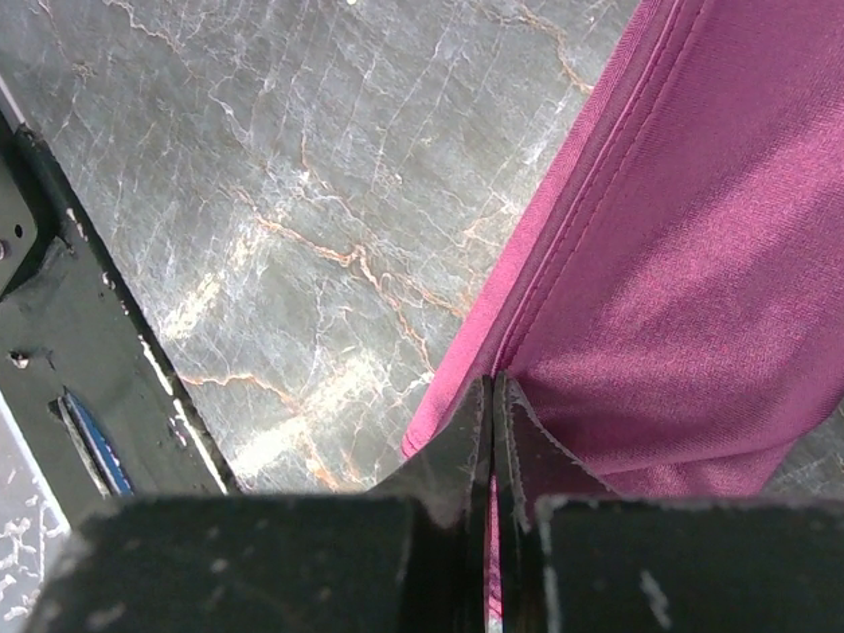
Q: Point to the black base rail.
A: (x=55, y=336)
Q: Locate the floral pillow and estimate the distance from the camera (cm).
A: Can't see any floral pillow.
